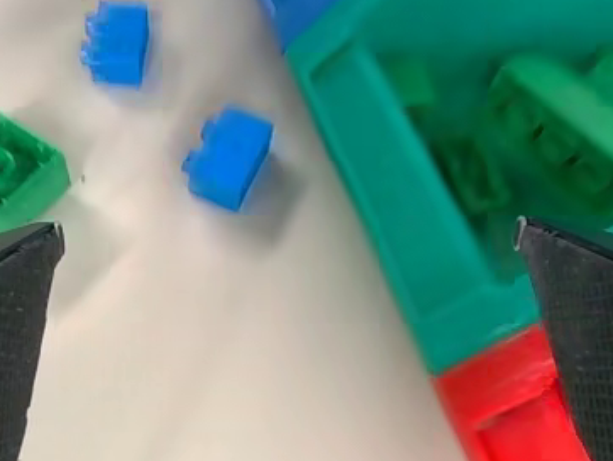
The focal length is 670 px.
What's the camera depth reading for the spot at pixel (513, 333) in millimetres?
166 mm

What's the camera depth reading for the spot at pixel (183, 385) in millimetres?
205 mm

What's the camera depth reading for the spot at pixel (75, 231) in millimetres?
225 mm

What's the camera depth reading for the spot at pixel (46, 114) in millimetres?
248 mm

